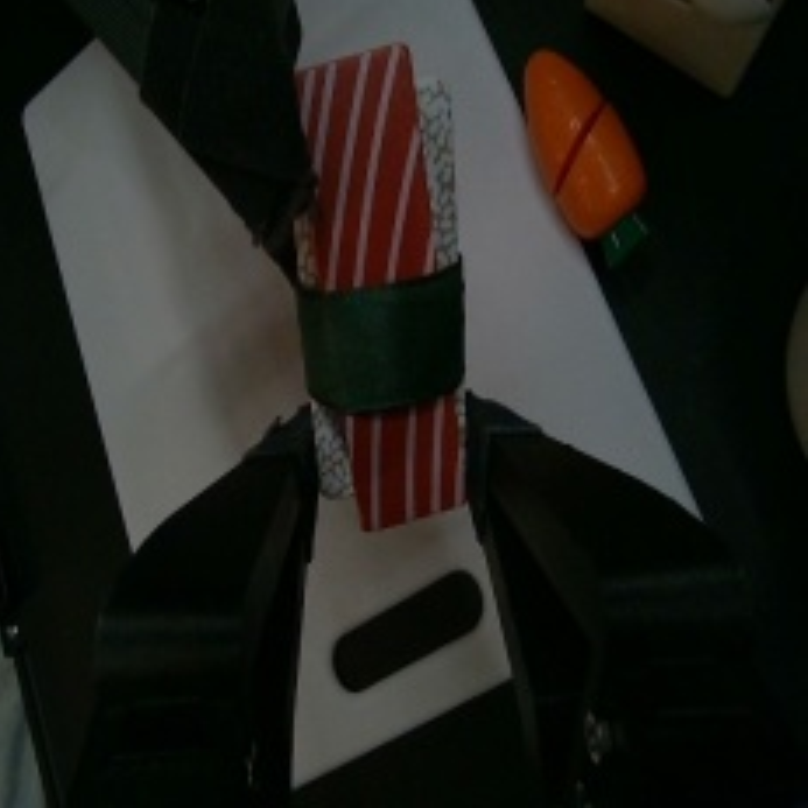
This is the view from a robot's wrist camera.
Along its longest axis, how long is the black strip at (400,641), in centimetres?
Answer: 8.7 centimetres.
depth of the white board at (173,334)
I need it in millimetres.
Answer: 344 millimetres.
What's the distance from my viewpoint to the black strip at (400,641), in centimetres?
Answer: 28.8 centimetres.
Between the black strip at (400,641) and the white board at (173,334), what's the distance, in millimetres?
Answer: 194 millimetres.
